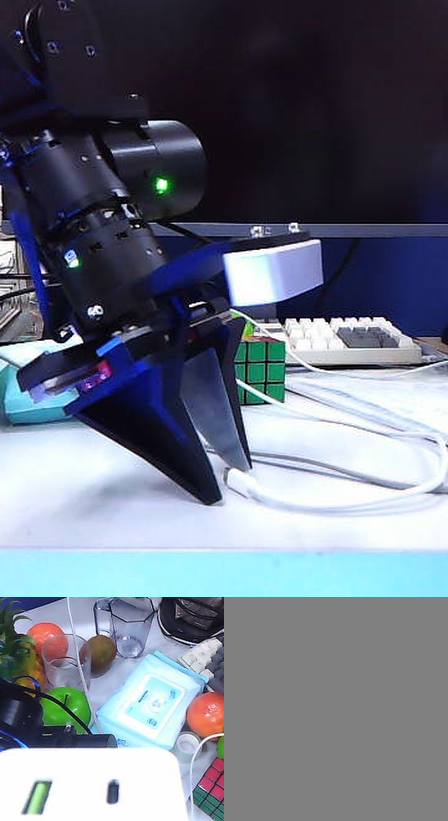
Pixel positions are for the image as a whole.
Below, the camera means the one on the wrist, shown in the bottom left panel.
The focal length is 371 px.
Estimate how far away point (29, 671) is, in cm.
56.9
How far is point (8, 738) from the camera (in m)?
0.314
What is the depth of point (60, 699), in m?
0.573
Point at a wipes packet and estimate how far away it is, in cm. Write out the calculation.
Location: (142, 701)
Edge pixels: (119, 688), (183, 723)
Apparent size = √((183 − 119)² + (723 − 688)²) = 73 px
True size ≈ 12.2 cm
Depth = focal length × true size / apparent size = 371 × 12.2 / 73 = 62.0 cm
